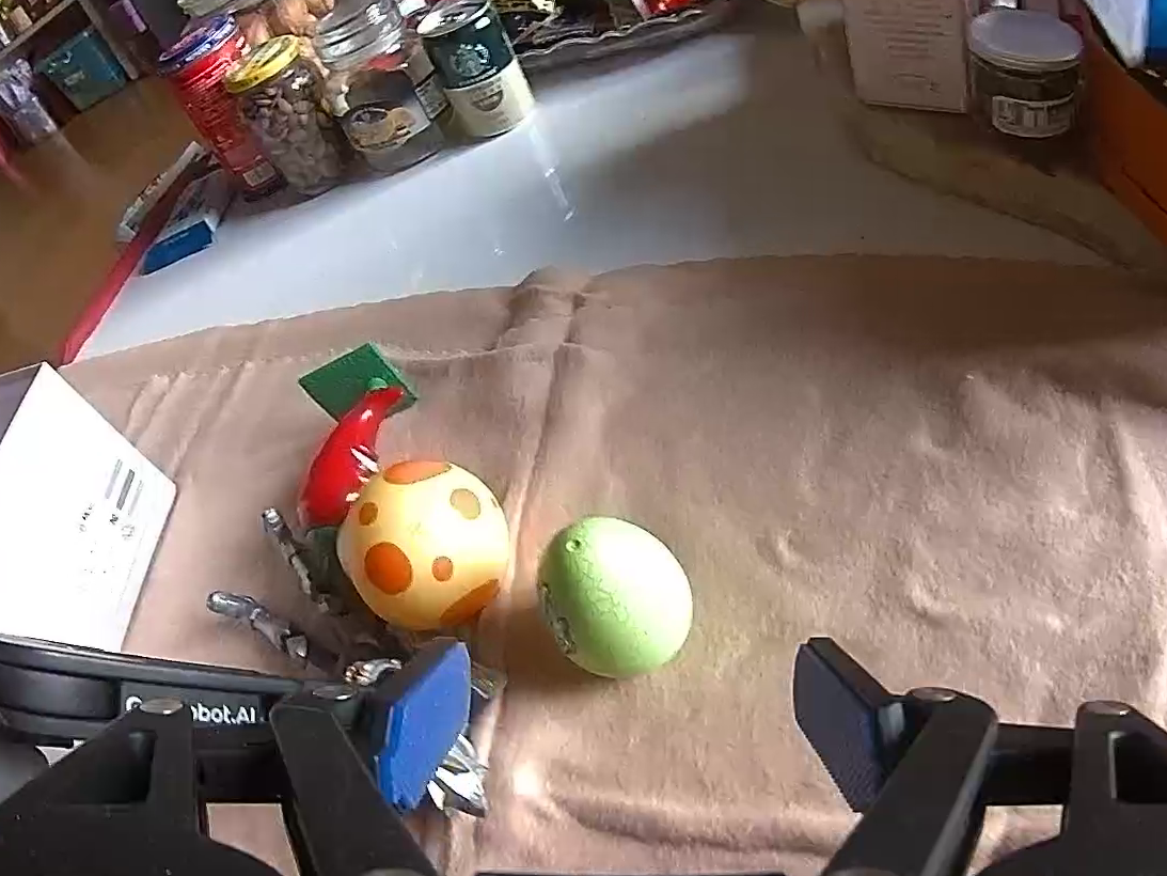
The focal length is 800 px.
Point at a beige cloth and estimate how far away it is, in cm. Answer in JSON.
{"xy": [1037, 488], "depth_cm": 26.9}
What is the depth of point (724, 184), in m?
0.420
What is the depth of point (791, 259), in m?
0.372
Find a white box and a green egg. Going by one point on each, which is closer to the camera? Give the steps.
White box: at (40, 517), depth ≈ 30.5 cm
Green egg: at (615, 594), depth ≈ 23.5 cm
Depths: 23.5 < 30.5
Closer: green egg
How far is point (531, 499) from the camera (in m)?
0.326
